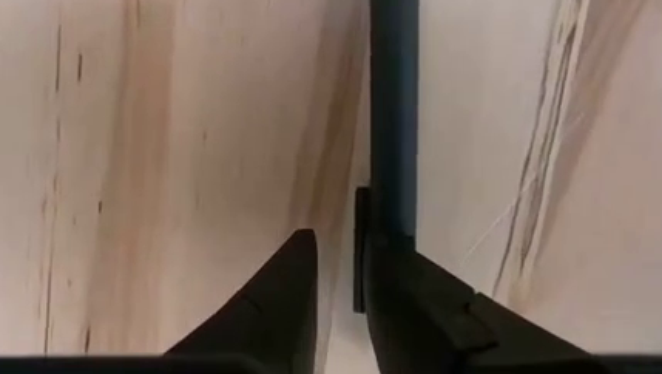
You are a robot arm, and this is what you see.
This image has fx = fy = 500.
depth reading for the black pen at (391,67): 4 inches
lens-to-point at (65,295) distance: 5 inches
the point at (522,90) depth from viewpoint: 4 inches
depth of the point at (128,50): 4 inches
the point at (128,50) to the black pen at (391,67) dist: 2 inches
